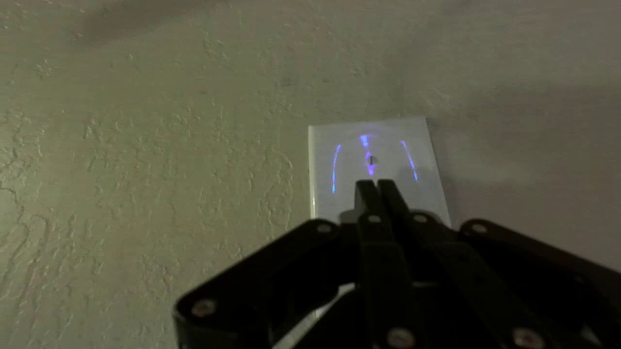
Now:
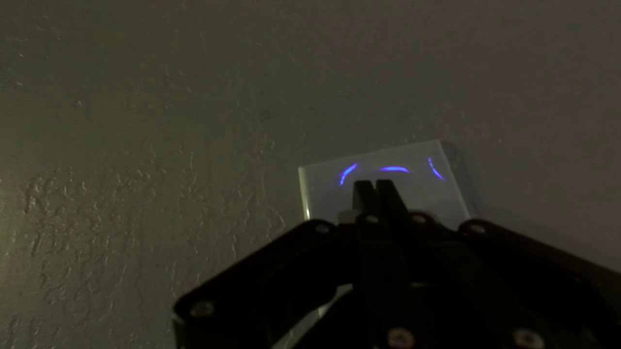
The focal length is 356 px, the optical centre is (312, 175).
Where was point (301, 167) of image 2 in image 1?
[310, 126]
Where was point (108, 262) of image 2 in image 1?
[149, 183]
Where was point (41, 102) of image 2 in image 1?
[98, 51]
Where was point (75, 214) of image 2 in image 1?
[124, 144]
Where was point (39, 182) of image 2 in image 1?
[95, 116]
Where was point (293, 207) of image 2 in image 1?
[300, 157]
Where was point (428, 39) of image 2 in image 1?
[429, 34]
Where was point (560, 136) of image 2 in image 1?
[522, 123]
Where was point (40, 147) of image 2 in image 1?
[96, 88]
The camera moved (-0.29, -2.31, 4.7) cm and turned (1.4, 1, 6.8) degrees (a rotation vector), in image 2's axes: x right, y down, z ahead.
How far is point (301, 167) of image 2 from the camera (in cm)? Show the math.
Match in image 1: (310, 126)
Lens distortion: small
Corrected for the turn = (310, 126) rotated by (-1.4, -1, -6.8) degrees = (299, 136)
Disparity in y = 136 − 167 = -31 px
Pixels from centre = 136 − 175 = -39 px
Depth = (focal length × move down − pixels from centre × move ahead) / disparity = (356 × (-2.31) − (-39) × 4.7) / (-31) = (-822.36 − (-183.3)) / (-31) = -639.06 / (-31) = 20.6 cm
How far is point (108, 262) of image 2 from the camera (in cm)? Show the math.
Match in image 1: (149, 183)
Lens distortion: small
Corrected for the turn = (149, 183) rotated by (-1.4, -1, -6.8) degrees = (144, 212)
Disparity in y = 212 − 262 = -50 px
Pixels from centre = 212 − 175 = 37 px
Depth = (focal length × move down − pixels from centre × move ahead) / disparity = (356 × (-2.31) − 37 × 4.7) / (-50) = (-822.36 − 173.9) / (-50) = -996.26 / (-50) = 19.9 cm
